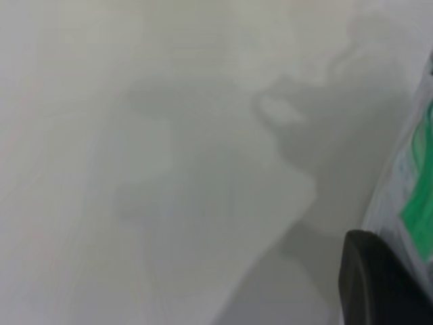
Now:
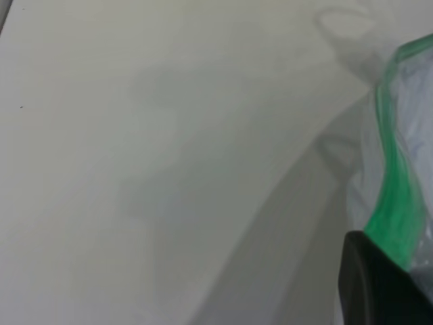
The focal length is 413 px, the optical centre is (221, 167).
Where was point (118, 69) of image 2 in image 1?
[96, 107]
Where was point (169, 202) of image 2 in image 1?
[155, 244]
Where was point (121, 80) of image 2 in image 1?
[99, 119]
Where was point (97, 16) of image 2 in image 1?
[71, 54]
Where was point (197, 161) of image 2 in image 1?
[181, 198]
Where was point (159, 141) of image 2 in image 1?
[141, 180]
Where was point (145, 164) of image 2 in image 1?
[128, 205]
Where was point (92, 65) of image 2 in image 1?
[68, 105]
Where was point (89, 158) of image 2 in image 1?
[71, 204]
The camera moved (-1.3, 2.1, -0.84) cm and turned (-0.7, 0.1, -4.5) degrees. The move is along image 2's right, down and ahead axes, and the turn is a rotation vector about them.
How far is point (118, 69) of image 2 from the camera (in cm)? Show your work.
In image 1: (96, 107)
Lens distortion: small
Corrected for the turn = (96, 107) rotated by (0.7, -0.1, 4.5) degrees = (100, 92)
Shift in y = 92 - 69 = 23 px
Pixels from centre = 92 - 167 = -75 px
Depth = (focal length * move down - pixels from centre * move ahead) / shift = (413 * 2.1 - (-75) * (-0.84)) / 23 = (867.3 - 63) / 23 = 804.3 / 23 = 35.0 cm
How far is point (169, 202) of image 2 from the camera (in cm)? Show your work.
In image 1: (155, 244)
Lens distortion: small
Corrected for the turn = (155, 244) rotated by (0.7, -0.1, 4.5) degrees = (149, 233)
Shift in y = 233 - 202 = 31 px
Pixels from centre = 233 - 167 = 66 px
Depth = (focal length * move down - pixels from centre * move ahead) / shift = (413 * 2.1 - 66 * (-0.84)) / 31 = (867.3 - (-55.44)) / 31 = 922.74 / 31 = 29.8 cm
